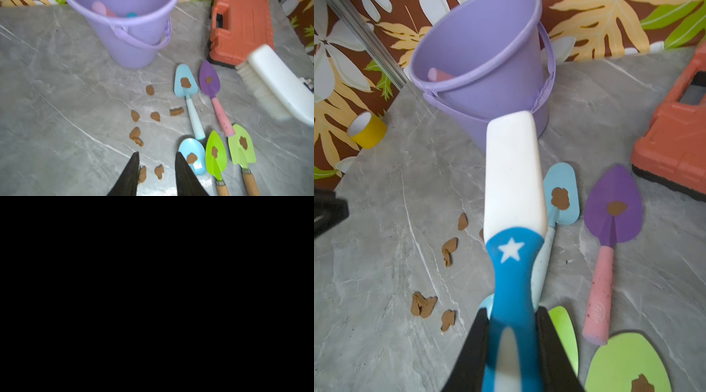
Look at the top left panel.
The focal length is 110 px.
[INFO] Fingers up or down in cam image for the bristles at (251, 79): up
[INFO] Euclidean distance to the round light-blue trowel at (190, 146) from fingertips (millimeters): 220
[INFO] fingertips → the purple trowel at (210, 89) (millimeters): 300
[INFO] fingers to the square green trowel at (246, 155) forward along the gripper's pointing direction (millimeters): 134
